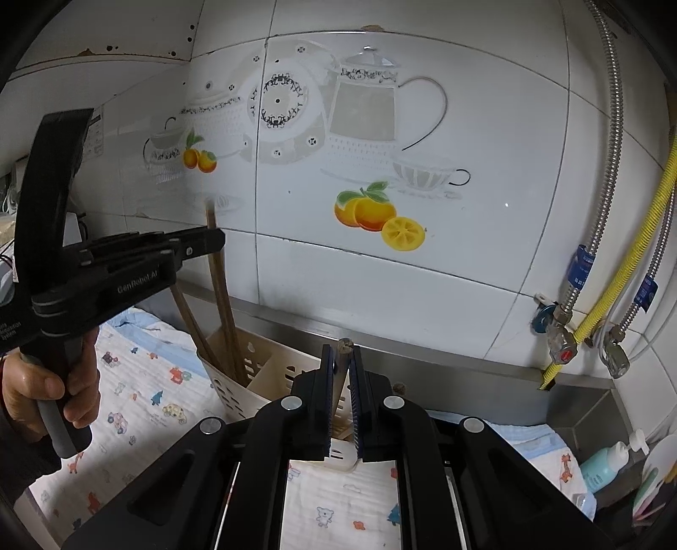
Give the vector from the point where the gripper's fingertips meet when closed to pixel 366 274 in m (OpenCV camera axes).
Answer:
(0.032, -0.052, 0.175)

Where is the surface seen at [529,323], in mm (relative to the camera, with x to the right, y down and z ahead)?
(249, 46, 271)

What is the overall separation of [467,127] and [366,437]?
261mm

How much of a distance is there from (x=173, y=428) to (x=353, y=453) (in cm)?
26.0

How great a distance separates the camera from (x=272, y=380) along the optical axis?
288 millimetres

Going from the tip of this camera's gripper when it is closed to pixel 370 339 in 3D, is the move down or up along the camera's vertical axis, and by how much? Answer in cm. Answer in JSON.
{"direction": "down", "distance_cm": 3.2}

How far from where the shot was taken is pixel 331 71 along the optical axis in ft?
0.644

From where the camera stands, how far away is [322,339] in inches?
13.33

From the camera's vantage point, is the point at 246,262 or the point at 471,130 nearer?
the point at 471,130

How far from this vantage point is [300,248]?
1.019ft

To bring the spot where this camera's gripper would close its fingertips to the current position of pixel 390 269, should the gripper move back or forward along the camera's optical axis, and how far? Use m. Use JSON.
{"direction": "forward", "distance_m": 0.163}

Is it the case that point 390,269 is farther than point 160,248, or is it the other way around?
point 390,269

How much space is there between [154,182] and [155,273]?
1.119 feet

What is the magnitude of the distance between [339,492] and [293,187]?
0.369 m

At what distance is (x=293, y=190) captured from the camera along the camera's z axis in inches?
10.82

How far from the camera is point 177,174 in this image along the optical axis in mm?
300

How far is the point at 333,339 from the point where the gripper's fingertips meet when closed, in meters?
0.208

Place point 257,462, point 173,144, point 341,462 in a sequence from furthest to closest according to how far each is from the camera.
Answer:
point 173,144
point 341,462
point 257,462

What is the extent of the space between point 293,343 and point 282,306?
55 millimetres

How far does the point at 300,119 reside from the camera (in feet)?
0.759

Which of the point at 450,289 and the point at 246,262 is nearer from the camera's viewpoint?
the point at 450,289

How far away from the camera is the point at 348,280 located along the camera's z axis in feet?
1.031

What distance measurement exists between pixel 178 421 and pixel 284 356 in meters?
0.214

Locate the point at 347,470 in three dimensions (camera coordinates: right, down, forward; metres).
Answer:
(0.012, 0.229, 0.270)

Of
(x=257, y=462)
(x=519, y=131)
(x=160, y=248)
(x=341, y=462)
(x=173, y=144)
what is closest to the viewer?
(x=257, y=462)

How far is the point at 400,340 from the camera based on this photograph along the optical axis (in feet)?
1.107

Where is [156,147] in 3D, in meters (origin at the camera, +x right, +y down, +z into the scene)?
(-0.279, -0.216, 0.284)
